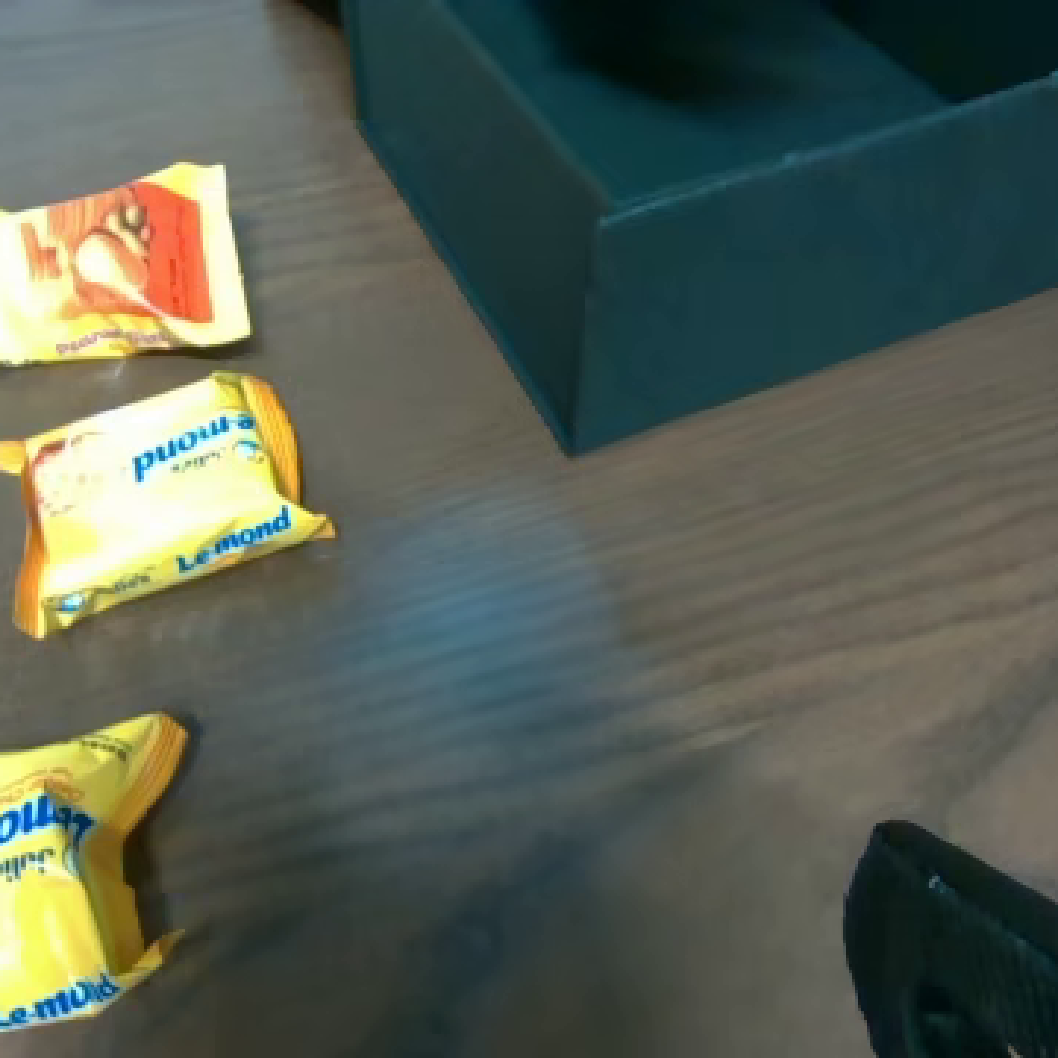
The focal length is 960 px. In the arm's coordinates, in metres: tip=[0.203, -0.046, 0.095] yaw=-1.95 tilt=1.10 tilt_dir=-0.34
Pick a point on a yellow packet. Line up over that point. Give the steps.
Yellow packet: pixel (92, 277)
Where the gripper would land: (440, 1047)
Error right in the image ≈ -0.097 m
Error up in the image ≈ 0.198 m
Image right, in the arm's axes = (cos(yaw), sin(yaw)) = (cos(-1.95), sin(-1.95)) = (-0.370, -0.929)
Image up, in the arm's axes = (-sin(yaw), cos(yaw)) = (0.929, -0.370)
Move = error right · image right + error up · image up = -0.097 · (-0.370, -0.929) + 0.198 · (0.929, -0.370) = (0.220, 0.017) m
Goal = tip + move = (0.203, -0.046) + (0.220, 0.017) = (0.423, -0.029) m
Length of the move = √(0.220² + 0.017²) = 0.221 m
Lined up before moving (within 0.02 m)? 0.221 ≥ 0.02, so no
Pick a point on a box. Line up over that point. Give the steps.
Box: pixel (733, 186)
Where the gripper would land: (440, 1047)
Error right in the image ≈ 0.069 m
Error up in the image ≈ 0.151 m
Image right, in the arm's axes = (cos(yaw), sin(yaw)) = (cos(-1.95), sin(-1.95)) = (-0.370, -0.929)
Image up, in the arm's axes = (-sin(yaw), cos(yaw)) = (0.929, -0.370)
Move = error right · image right + error up · image up = 0.069 · (-0.370, -0.929) + 0.151 · (0.929, -0.370) = (0.115, -0.120) m
Goal = tip + move = (0.203, -0.046) + (0.115, -0.120) = (0.318, -0.166) m
Length of the move = √(0.115² + (-0.120)²) = 0.166 m
Lined up before moving (within 0.02 m)? 0.166 ≥ 0.02, so no
